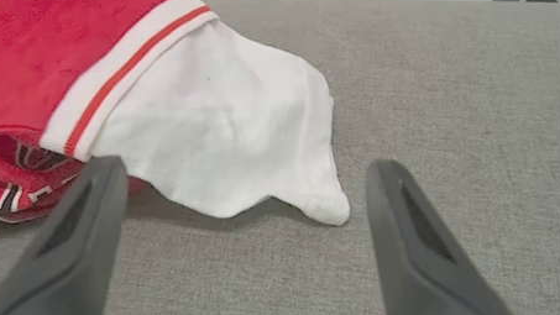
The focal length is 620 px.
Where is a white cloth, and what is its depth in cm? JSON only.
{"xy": [220, 121], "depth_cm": 26.1}
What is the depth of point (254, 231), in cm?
26.2
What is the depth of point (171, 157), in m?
0.24
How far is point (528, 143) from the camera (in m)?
0.30
